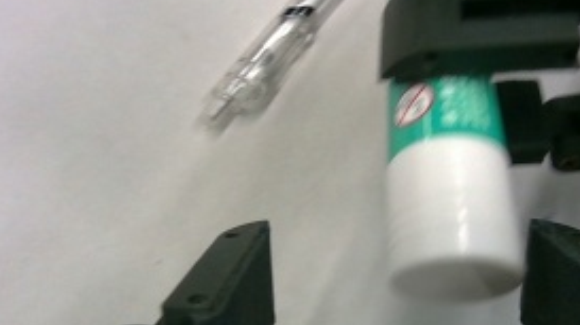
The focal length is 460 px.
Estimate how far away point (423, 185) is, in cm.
10.2
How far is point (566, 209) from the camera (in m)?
0.197
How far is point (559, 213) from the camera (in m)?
0.196
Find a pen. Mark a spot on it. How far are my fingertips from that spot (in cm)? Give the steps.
Where the fingertips would meet: at (400, 251), depth ≈ 11.4 cm
Pen: at (243, 92), depth ≈ 18.4 cm
Ahead = object depth - fingertip depth = 18.4 - 11.4 = 7.0 cm
Right of the fingertips ≈ -5.7 cm
Down from the fingertips ≈ -5.9 cm
Straight-line distance = √(ahead² + right² + down²) = √(7.0² + (-5.7)² + (-5.9)²) = 10.8 cm
